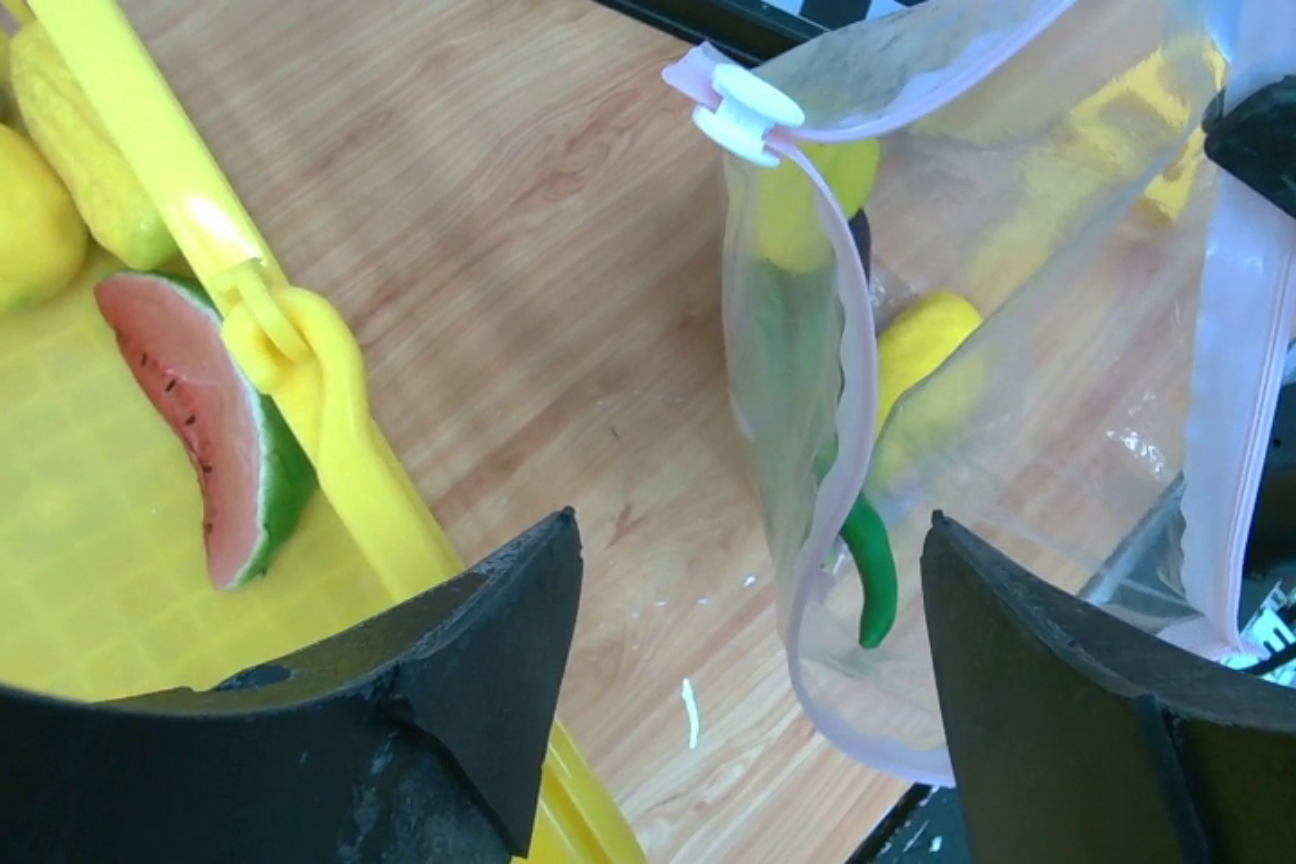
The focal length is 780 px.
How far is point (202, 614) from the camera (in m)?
0.345
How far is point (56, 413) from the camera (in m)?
0.343
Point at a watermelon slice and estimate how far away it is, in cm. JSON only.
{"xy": [215, 434], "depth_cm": 33.2}
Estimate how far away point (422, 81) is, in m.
0.405
